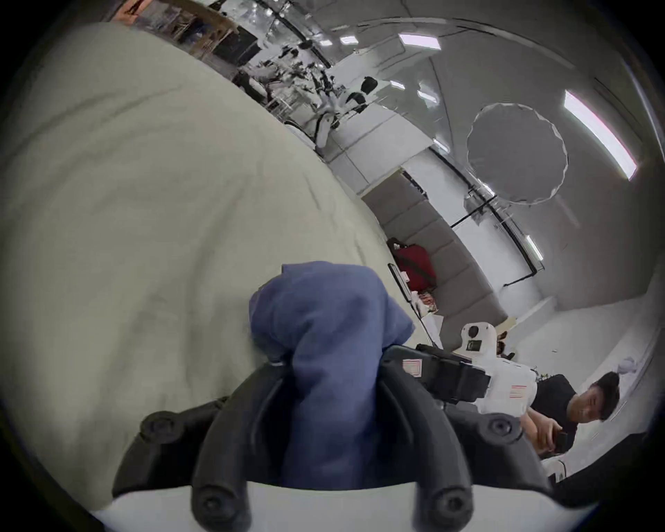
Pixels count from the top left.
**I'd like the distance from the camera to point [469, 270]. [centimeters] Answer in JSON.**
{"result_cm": 81.0}

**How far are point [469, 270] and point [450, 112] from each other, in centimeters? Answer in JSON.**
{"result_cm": 814.6}

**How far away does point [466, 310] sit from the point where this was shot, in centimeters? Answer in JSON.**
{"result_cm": 77.0}

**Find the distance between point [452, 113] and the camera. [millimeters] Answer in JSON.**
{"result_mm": 5019}

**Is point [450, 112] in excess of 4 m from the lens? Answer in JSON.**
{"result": true}

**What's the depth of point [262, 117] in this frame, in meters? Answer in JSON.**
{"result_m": 0.508}

